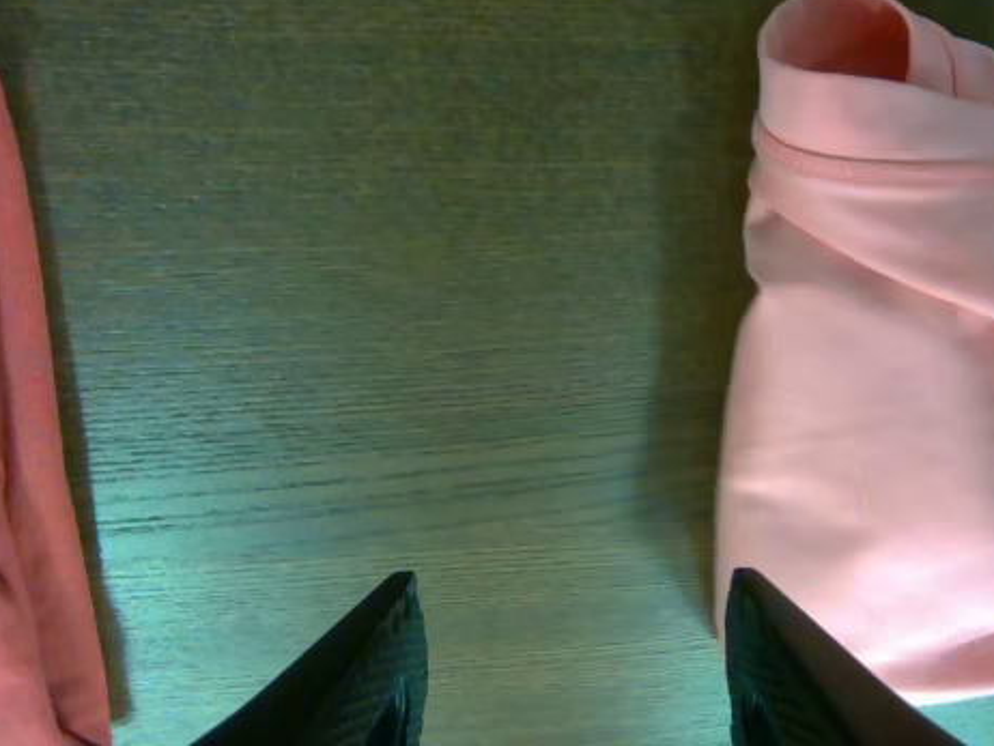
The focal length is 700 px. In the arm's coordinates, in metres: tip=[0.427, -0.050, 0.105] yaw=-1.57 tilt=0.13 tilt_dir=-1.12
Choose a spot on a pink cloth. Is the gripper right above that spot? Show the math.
Pink cloth: pixel (992, 497)
Spot straight below the gripper: (533, 324)
Offset right in the picture ≈ 0.140 m
Offset up in the picture ≈ -0.053 m
Picture right, in the arm's axes = (cos(yaw), sin(yaw)) = (cos(-1.57), sin(-1.57)) = (0.001, -1.000)
Picture up, in the arm's axes = (-sin(yaw), cos(yaw)) = (1.000, 0.001)
Move = offset right * picture right + offset up * picture up = 0.140 * (0.001, -1.000) + (-0.053) * (1.000, 0.001) = (-0.053, -0.140) m
Goal = tip + move = (0.427, -0.050) + (-0.053, -0.140) = (0.374, -0.190) m
Distance to move = sqrt((-0.053)^2 + (-0.140)^2) = 0.150 m
Lined up (within 0.02 m)? 0.150 >= 0.02, so no
